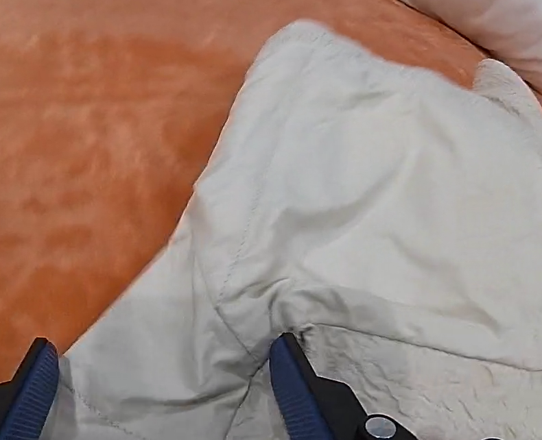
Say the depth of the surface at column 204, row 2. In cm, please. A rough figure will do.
Close to 33 centimetres.
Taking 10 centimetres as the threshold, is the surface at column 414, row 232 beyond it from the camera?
Yes.
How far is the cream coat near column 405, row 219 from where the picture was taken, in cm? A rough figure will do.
Approximately 16 centimetres.
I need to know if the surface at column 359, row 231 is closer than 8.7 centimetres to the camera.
No.
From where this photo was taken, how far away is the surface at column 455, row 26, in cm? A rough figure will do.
The surface at column 455, row 26 sits about 60 centimetres away.
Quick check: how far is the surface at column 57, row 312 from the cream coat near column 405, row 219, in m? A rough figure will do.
Best guess: 0.13 metres.
